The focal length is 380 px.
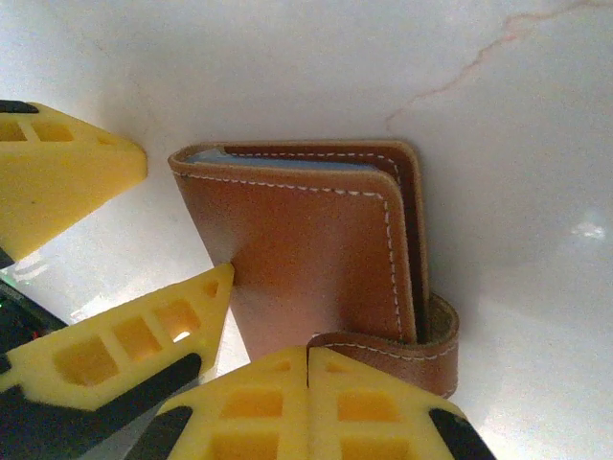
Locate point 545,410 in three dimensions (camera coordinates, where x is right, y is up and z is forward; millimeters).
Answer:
(65, -48, 100)

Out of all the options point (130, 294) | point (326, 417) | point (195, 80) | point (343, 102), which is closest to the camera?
point (326, 417)

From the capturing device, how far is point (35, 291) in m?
0.36

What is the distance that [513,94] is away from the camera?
6.6 cm

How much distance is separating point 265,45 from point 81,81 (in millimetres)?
86

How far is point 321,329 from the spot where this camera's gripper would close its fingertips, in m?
0.01

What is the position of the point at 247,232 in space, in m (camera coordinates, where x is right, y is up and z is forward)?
(-0.016, -0.001, 0.102)

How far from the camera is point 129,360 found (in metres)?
0.08

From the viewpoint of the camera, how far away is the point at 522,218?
0.251ft

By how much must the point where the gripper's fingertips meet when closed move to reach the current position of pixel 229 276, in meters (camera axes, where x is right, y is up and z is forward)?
(-0.025, 0.019, 0.022)

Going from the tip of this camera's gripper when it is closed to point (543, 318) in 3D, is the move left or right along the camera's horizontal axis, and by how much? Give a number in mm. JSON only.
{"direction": "right", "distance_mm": 54}

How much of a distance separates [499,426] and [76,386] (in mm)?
115

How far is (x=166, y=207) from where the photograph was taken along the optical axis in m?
0.15

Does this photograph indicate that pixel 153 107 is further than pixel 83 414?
Yes

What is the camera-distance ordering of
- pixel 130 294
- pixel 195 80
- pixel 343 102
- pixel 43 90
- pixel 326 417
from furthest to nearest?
pixel 130 294, pixel 43 90, pixel 195 80, pixel 343 102, pixel 326 417

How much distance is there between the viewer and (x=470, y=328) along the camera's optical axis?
9.9 cm

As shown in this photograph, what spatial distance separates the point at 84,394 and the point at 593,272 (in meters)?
0.10

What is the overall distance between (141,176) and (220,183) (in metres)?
0.06

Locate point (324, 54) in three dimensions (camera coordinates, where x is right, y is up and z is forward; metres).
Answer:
(0.004, 0.038, 0.081)

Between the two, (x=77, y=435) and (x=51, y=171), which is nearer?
(x=77, y=435)

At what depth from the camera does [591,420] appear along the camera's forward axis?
0.308 feet

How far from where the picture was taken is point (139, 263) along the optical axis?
192 mm

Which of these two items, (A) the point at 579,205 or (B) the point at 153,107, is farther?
(B) the point at 153,107

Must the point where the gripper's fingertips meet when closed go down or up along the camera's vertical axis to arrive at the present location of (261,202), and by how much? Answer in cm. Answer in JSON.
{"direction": "up", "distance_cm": 4.0}

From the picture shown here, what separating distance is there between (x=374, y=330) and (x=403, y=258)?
0.02 meters

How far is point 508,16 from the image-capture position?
61mm

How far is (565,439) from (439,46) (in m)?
0.11
